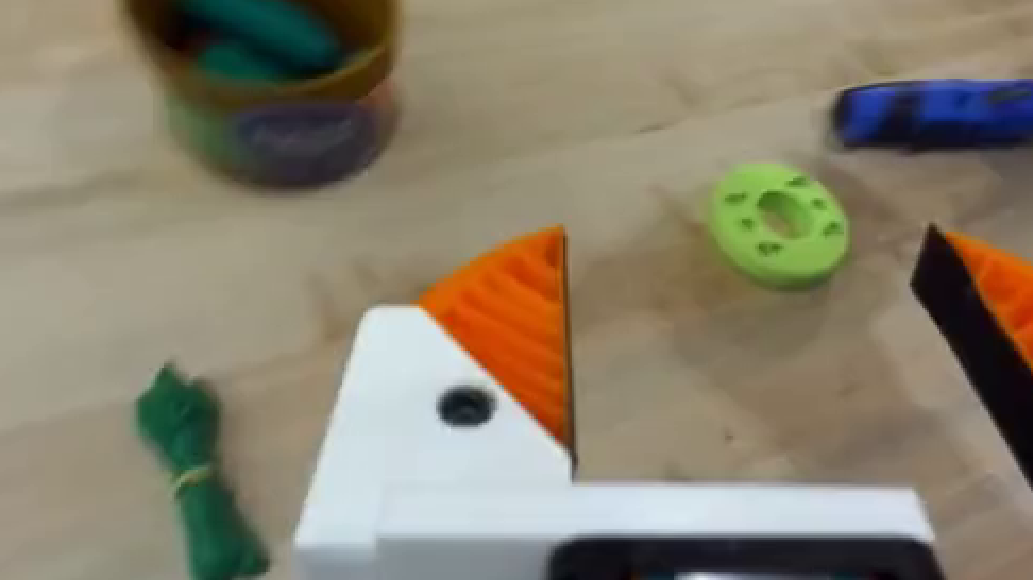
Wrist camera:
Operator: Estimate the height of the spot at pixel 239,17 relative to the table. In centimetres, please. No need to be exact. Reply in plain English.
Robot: The spot at pixel 239,17 is 8 cm above the table.
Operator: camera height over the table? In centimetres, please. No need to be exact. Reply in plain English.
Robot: The camera is 39 cm above the table.
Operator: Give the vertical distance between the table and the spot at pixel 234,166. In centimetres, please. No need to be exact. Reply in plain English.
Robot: Measured up from the table, the spot at pixel 234,166 is at 2 cm.
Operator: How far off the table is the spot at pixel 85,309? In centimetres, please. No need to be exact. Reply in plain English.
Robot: The spot at pixel 85,309 is 0 cm above the table.
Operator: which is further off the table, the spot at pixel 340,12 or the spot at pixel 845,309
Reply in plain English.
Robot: Of the spot at pixel 340,12 and the spot at pixel 845,309, the spot at pixel 340,12 is higher.
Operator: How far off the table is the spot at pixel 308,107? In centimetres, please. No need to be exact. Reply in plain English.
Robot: Measured up from the table, the spot at pixel 308,107 is at 8 cm.
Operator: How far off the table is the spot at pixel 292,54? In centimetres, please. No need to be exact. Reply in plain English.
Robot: The spot at pixel 292,54 is 7 cm above the table.
